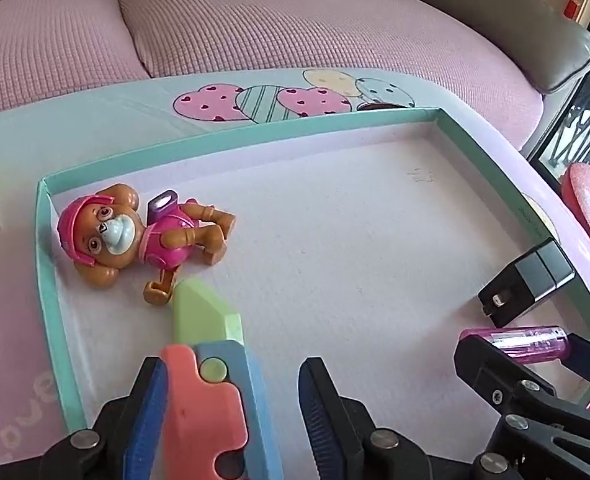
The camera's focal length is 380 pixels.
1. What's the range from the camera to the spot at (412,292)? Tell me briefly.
Maybe 0.204 m.
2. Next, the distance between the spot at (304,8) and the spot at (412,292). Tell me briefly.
It comes to 0.458 m.
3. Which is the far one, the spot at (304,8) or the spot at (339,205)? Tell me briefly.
It would be the spot at (304,8).
